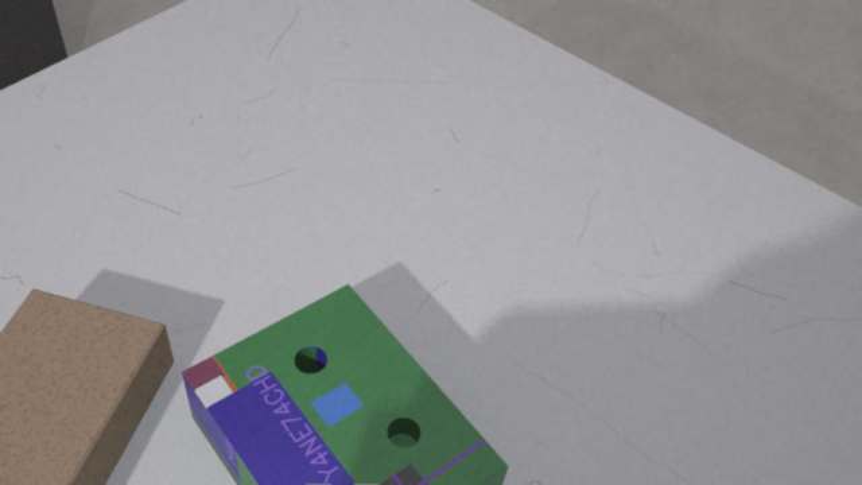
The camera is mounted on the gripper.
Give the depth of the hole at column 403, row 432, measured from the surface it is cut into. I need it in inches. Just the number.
0.3
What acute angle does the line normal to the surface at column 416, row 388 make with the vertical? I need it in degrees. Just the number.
0
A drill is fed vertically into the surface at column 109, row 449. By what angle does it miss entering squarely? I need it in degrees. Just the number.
90
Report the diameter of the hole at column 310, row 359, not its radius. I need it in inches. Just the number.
0.3
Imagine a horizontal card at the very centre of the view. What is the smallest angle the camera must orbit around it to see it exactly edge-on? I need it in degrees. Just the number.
48
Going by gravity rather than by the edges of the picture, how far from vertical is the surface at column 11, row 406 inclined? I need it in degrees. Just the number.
90
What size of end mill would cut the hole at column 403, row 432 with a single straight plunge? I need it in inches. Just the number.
0.3
